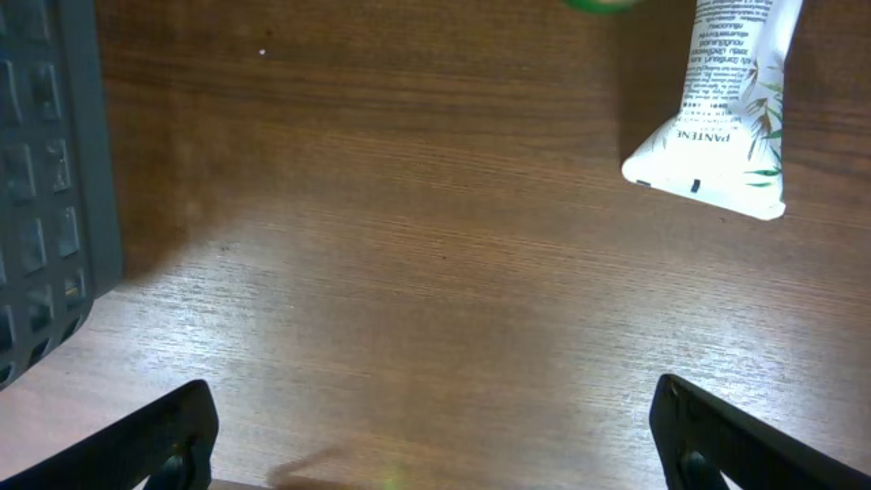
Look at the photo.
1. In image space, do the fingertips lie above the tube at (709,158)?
no
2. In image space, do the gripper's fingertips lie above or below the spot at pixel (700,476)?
above
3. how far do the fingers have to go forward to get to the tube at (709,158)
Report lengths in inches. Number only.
5
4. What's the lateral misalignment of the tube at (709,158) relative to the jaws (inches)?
5 to the right
